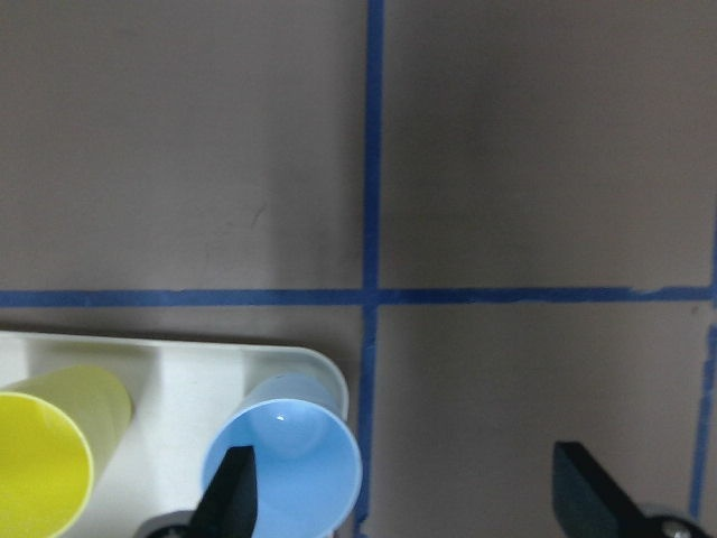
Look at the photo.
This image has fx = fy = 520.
In the wrist camera image, pointing straight at the cup at (56, 479) requires the gripper to move down.
The remaining forward travel before the fingers are even with the cup at (56, 479) is 10.8cm.
The TCP must translate sideways to align with the cup at (56, 479), by 17.6cm to the left.
